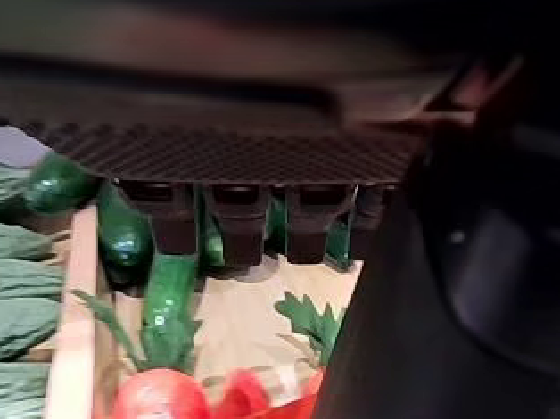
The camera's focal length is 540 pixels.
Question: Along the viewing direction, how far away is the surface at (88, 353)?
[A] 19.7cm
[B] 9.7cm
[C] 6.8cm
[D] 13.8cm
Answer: [A] 19.7cm

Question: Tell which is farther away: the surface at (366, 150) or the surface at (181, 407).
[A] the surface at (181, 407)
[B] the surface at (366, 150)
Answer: [A] the surface at (181, 407)

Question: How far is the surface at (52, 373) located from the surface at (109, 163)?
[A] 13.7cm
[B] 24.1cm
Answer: [A] 13.7cm

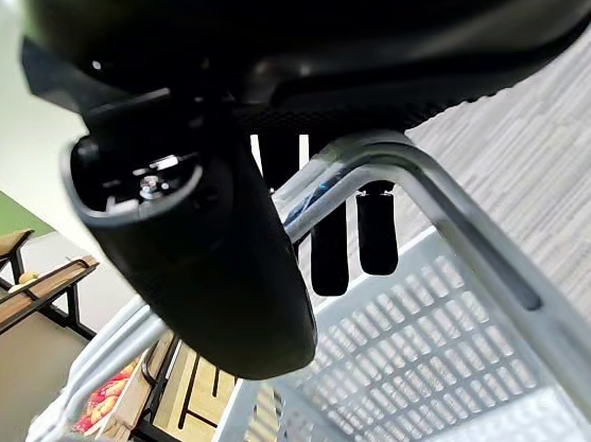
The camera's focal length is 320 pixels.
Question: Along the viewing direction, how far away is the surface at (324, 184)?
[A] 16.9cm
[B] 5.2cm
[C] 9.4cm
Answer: [C] 9.4cm

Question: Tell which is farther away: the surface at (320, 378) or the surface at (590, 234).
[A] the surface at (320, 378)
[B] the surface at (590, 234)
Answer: [B] the surface at (590, 234)

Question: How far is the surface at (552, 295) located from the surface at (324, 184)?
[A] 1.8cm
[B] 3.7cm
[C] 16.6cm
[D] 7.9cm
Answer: [D] 7.9cm

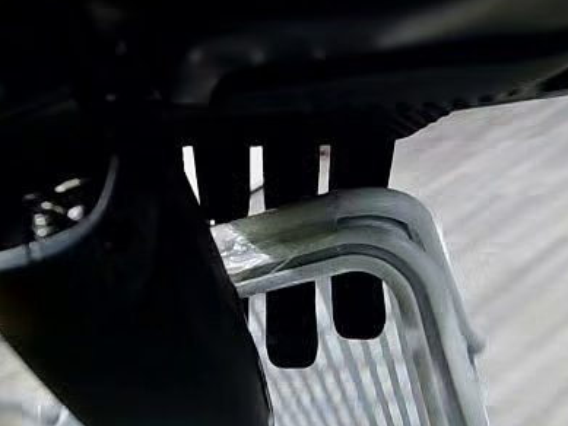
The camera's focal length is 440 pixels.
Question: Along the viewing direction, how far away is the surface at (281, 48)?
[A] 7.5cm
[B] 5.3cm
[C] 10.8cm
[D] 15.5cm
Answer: [B] 5.3cm

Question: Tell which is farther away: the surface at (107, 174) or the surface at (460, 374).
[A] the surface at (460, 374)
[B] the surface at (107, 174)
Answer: [A] the surface at (460, 374)

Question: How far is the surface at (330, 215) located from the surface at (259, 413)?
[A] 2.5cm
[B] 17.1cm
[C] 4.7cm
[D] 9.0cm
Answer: [C] 4.7cm

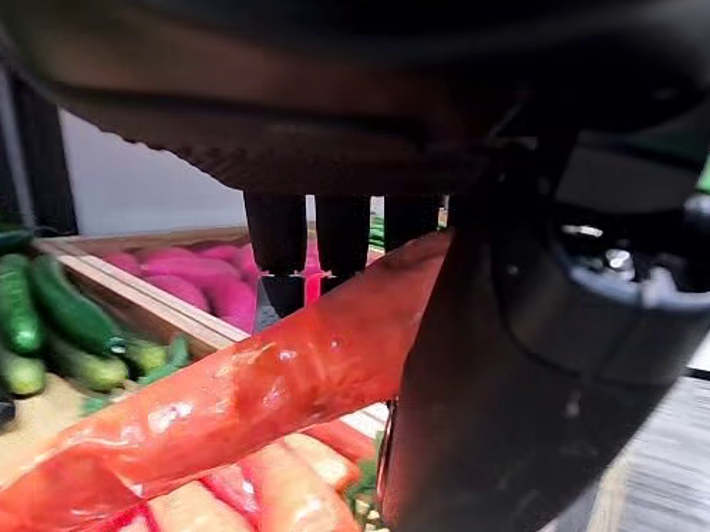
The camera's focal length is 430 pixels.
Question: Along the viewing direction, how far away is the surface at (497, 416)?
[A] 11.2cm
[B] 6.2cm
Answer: [B] 6.2cm

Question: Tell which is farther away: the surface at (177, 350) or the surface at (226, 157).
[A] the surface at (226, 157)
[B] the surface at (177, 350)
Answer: [B] the surface at (177, 350)

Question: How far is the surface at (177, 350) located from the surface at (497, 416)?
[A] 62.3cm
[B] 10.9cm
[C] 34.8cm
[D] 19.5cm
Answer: [C] 34.8cm

